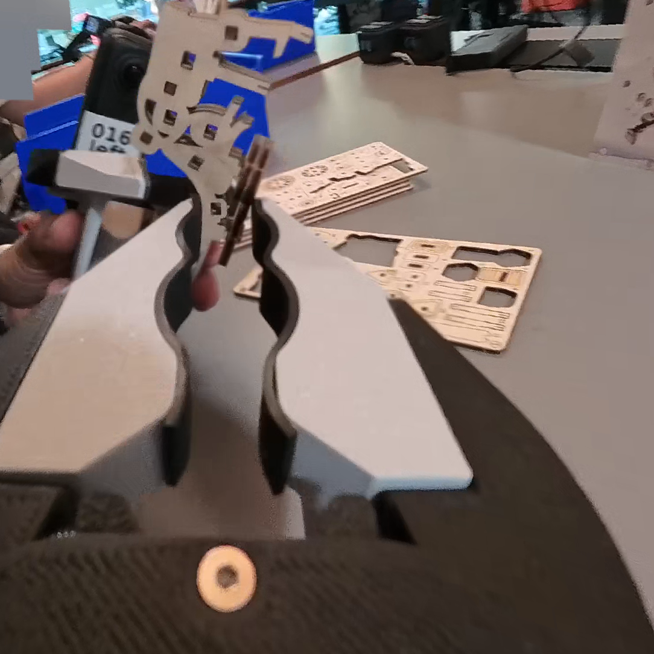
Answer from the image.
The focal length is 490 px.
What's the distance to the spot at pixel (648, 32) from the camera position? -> 13.1 inches
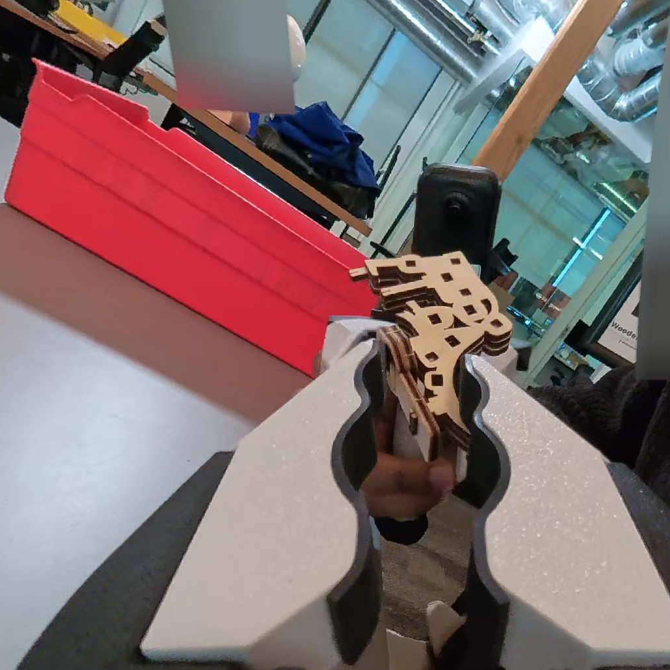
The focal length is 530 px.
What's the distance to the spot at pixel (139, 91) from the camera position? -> 194.7 inches
